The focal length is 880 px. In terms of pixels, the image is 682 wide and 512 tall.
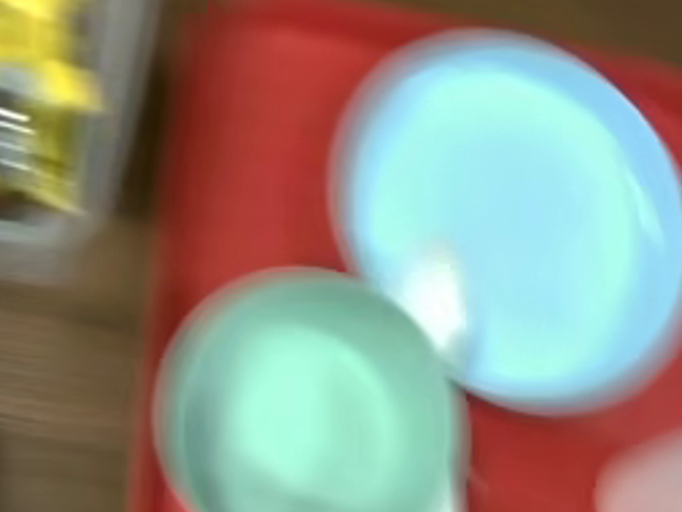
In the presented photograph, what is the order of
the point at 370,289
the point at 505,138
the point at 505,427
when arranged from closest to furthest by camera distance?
1. the point at 370,289
2. the point at 505,427
3. the point at 505,138

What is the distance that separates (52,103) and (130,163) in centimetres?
4.7

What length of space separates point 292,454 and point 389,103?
17.6 cm

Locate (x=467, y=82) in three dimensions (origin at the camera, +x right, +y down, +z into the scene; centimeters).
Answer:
(6.4, -8.7, 45.7)

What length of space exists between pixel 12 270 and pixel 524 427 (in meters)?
0.244

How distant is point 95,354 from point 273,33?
18.2 cm

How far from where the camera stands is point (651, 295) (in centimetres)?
44.6

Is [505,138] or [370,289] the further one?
[505,138]

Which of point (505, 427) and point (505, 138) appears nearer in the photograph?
point (505, 427)

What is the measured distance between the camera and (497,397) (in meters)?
0.405

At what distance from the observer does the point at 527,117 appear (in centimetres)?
46.5

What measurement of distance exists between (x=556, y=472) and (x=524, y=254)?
107 millimetres

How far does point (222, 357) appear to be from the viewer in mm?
370

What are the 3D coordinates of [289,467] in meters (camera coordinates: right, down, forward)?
(-0.022, 0.092, 0.373)

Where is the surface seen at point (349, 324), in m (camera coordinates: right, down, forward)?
(0.003, 0.031, 0.382)

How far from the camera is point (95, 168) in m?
0.388

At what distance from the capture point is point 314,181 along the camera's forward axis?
16.66 inches

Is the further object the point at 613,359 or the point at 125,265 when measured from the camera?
the point at 613,359

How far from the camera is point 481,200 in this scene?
442 millimetres

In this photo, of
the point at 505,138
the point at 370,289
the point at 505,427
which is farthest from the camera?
the point at 505,138

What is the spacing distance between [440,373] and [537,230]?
120 millimetres

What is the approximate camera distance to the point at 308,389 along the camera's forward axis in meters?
0.386

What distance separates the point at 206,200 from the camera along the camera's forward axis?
40.4 centimetres
